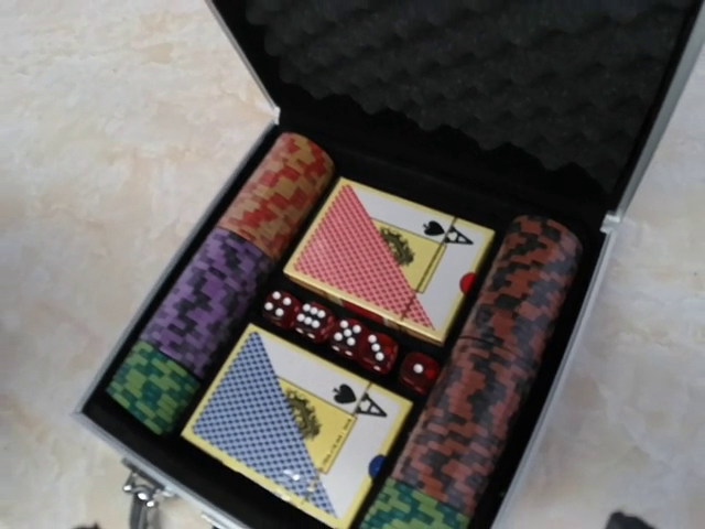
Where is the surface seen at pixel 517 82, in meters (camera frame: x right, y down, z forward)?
(0.070, -0.075, 0.221)

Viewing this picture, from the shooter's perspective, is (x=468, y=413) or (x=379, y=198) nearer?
(x=468, y=413)

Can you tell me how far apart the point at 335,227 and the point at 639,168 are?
152 millimetres

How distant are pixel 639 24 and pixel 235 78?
306mm

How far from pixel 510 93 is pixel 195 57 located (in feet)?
0.931

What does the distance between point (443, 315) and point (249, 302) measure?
0.097 meters

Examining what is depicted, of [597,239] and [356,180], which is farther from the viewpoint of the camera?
[356,180]

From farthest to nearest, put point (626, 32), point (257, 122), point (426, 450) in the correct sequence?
point (257, 122) → point (426, 450) → point (626, 32)

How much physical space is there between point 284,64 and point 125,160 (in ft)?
0.508

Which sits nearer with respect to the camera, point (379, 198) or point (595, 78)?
point (595, 78)

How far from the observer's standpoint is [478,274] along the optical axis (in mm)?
270

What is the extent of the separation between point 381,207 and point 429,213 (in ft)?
0.083

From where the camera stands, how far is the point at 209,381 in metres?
0.269

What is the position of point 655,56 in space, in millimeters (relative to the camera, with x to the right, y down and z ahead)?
(103, -69, 167)

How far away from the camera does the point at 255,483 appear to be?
240mm

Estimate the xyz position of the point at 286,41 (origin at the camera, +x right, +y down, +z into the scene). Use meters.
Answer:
(-0.030, -0.113, 0.273)

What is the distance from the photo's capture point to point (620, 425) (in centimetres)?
24.9

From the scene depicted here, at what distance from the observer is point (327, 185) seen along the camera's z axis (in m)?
0.311

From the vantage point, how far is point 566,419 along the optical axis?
256 mm

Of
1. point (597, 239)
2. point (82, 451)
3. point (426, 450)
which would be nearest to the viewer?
point (426, 450)

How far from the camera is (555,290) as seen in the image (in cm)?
24.6

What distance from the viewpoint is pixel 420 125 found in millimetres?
291

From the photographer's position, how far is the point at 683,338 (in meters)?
0.263
